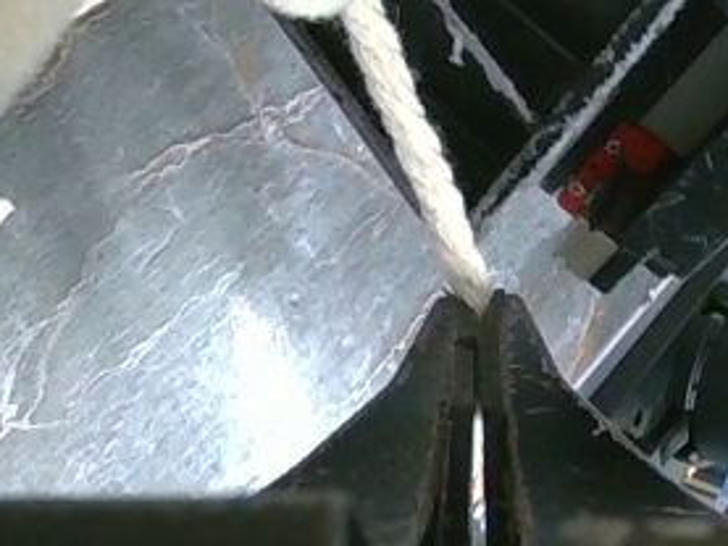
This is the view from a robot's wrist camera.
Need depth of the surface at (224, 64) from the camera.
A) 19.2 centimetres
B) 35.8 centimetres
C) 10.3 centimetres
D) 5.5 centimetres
A) 19.2 centimetres
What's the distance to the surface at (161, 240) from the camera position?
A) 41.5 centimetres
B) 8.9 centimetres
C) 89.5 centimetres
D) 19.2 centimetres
D) 19.2 centimetres
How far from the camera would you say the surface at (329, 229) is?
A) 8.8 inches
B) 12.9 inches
A) 8.8 inches
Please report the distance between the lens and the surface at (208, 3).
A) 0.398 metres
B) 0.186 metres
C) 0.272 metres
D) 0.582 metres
B) 0.186 metres
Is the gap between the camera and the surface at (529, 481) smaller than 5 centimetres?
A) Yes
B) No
B) No
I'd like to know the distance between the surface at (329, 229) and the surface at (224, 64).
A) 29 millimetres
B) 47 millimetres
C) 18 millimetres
B) 47 millimetres
